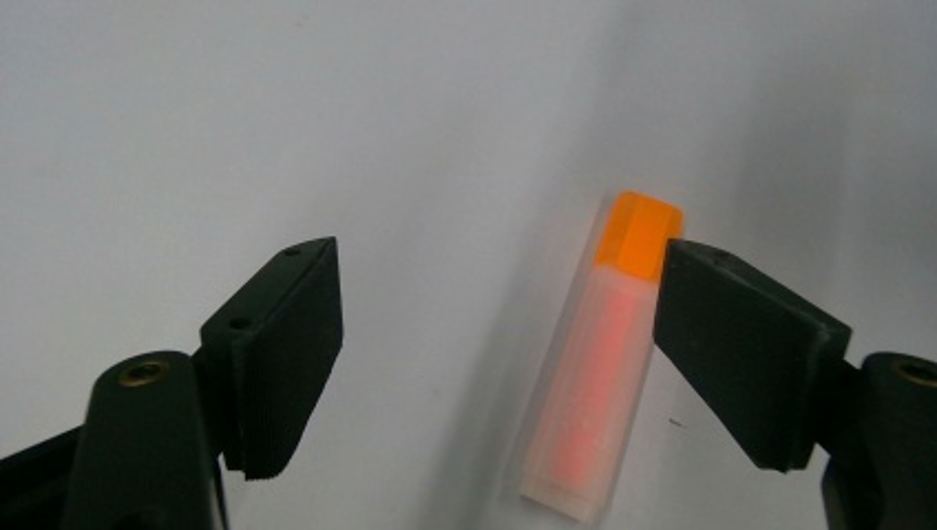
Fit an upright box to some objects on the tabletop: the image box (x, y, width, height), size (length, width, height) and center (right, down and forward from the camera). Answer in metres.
- orange highlighter: [522, 192, 161, 331], [0.109, 0.029, 0.019], [0.047, 0.027, 0.162] m

